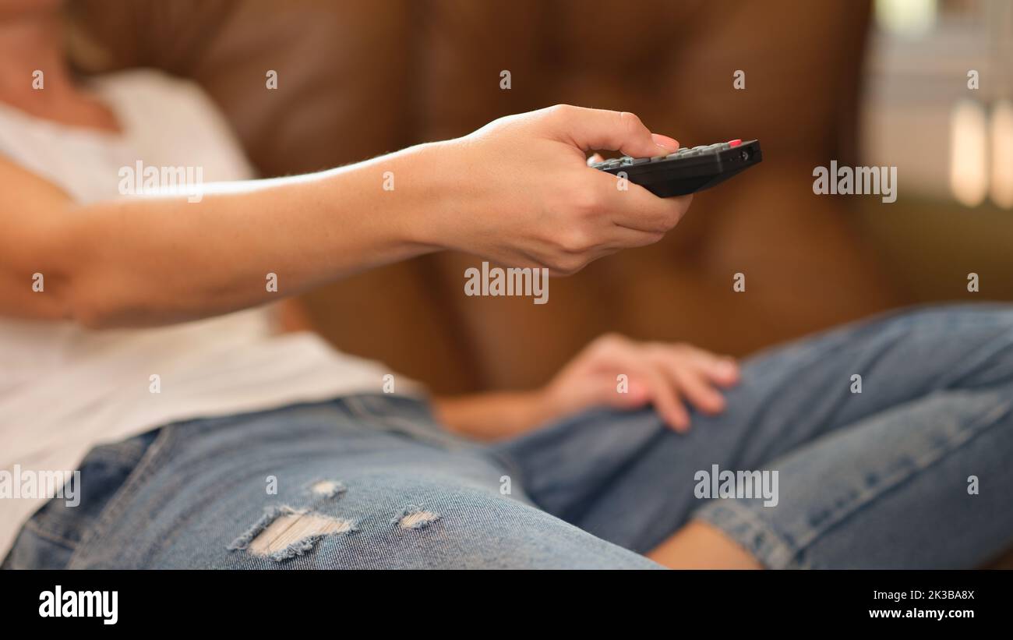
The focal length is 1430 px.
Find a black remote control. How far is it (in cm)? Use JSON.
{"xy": [686, 166], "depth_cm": 72.6}
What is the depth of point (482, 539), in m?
0.716
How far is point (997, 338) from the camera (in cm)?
101.2
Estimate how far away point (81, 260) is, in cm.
83.2
